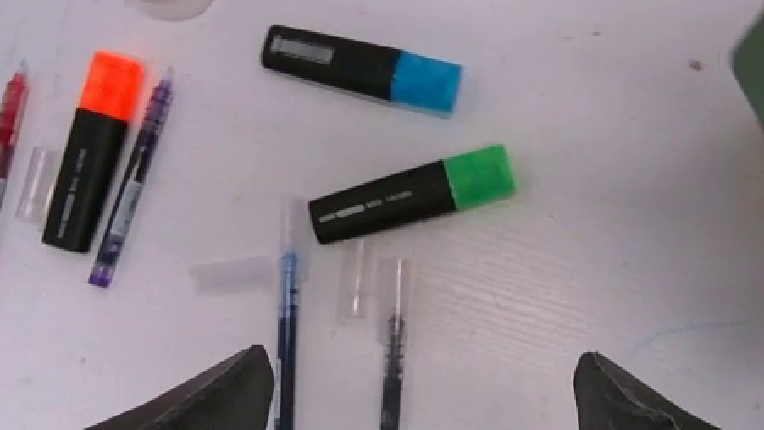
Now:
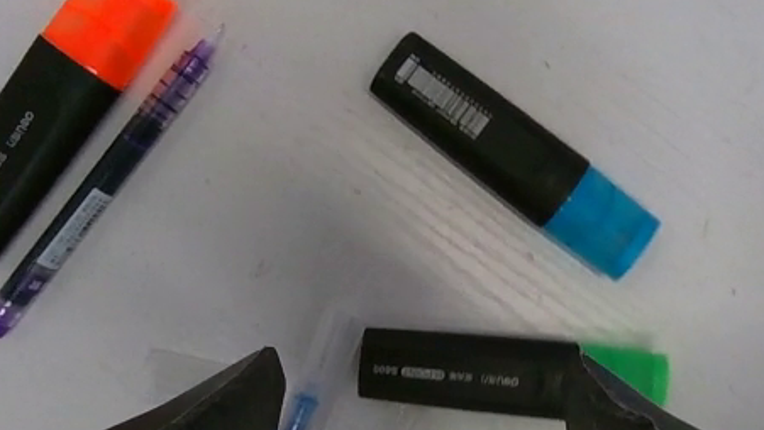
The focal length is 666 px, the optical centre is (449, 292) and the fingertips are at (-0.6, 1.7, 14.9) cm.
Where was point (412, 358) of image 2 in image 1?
[340, 204]
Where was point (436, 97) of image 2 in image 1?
[297, 51]
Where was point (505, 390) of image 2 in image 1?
[405, 200]
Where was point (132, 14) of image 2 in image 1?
[121, 77]
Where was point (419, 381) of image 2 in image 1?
[350, 216]
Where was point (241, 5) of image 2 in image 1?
[178, 54]
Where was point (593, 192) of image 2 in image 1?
[410, 65]
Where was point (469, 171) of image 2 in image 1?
[339, 90]
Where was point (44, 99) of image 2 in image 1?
[89, 138]
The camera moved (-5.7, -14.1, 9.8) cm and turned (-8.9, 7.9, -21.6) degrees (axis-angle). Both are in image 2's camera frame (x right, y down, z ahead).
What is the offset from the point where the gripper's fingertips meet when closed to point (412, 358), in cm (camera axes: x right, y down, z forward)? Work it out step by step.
Match in image 1: (340, 204)
Lens distortion: small
Without the rotation = (340, 204) rotated by (8.9, -7.9, 21.6) degrees = (302, 39)
Disparity in y = 39 − 358 = -319 px
Pixels from centre = 39 − 292 = -253 px
Depth = (focal length × move down − pixels from centre × move ahead) / disparity = (666 × (-14.1) − (-253) × 9.8) / (-319) = (-9390.6 − (-2479.4)) / (-319) = -6911.2 / (-319) = 21.7 cm
Right of the camera = (x − centre x) × depth / focal length = (412 − 449) × 21.7 / 666 = -1.2 cm
Down from the camera = (y − centre y) × depth / focal length = (358 − 292) × 21.7 / 666 = 2.2 cm
Offset = (right, down, depth) − fingertips = (-1.2, 2.2, 21.7) − (-0.6, 1.7, 14.9) = (-0.6, 0.5, 6.8) cm
Between the fingers? no
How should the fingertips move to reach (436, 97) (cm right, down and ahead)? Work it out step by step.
Match in image 1: (297, 51)
Lens distortion: small
Without the rotation = (297, 51) rotated by (8.9, -7.9, 21.6) degrees = (316, -146)
Disparity in y = -146 − 97 = -243 px
Pixels from centre = -146 − 292 = -438 px
Depth = (focal length × move down − pixels from centre × move ahead) / disparity = (666 × (-14.1) − (-438) × 9.8) / (-243) = (-9390.6 − (-4292.4)) / (-243) = -5098.2 / (-243) = 21.0 cm
Right of the camera = (x − centre x) × depth / focal length = (436 − 449) × 21.0 / 666 = -0.4 cm
Down from the camera = (y − centre y) × depth / focal length = (97 − 292) × 21.0 / 666 = -6.1 cm
Offset = (right, down, depth) − fingertips = (-0.4, -6.1, 21.0) − (-0.6, 1.7, 14.9) = (0.2, -7.8, 6.1) cm
Between the fingers? no
